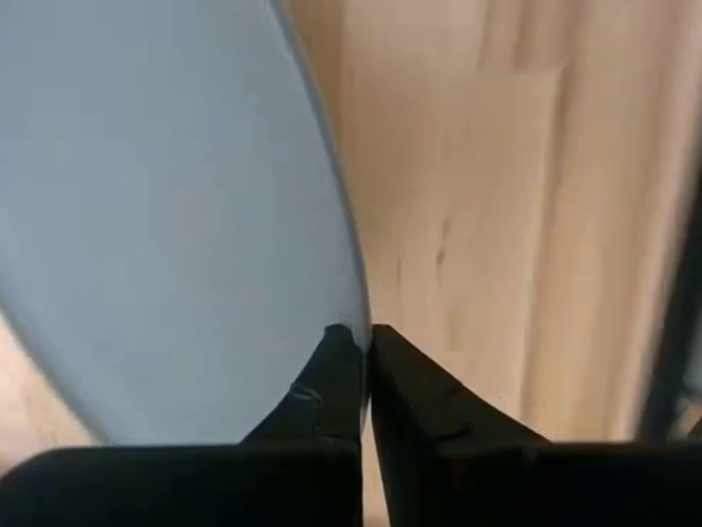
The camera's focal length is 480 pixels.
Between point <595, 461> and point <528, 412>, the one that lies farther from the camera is point <528, 412>.
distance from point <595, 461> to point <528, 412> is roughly 23 cm
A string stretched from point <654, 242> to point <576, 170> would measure 5 cm.
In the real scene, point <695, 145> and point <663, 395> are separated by 12 cm, point to point.
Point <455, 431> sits 6 cm from the camera.
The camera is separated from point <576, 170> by 21 cm.
